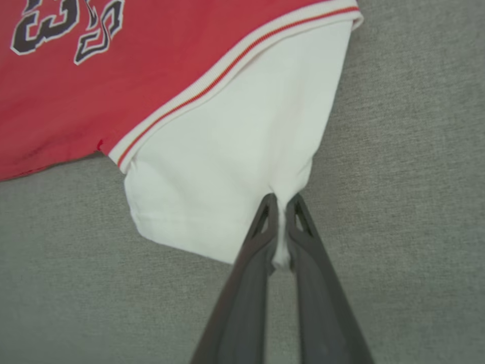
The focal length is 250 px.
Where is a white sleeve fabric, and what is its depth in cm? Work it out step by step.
Location: (230, 153)
Edges: (148, 238), (342, 62)
Size in the image = sqrt((342 - 148)^2 + (238 - 62)^2) = 262 px
Real size: about 13.6 cm
Depth = focal length * real size / size in the image = 250 * 13.6 / 262 = 13.0 cm
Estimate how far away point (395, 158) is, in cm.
13.1
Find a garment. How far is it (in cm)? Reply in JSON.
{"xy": [108, 64], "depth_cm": 17.1}
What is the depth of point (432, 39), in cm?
13.1
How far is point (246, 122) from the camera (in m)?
0.13
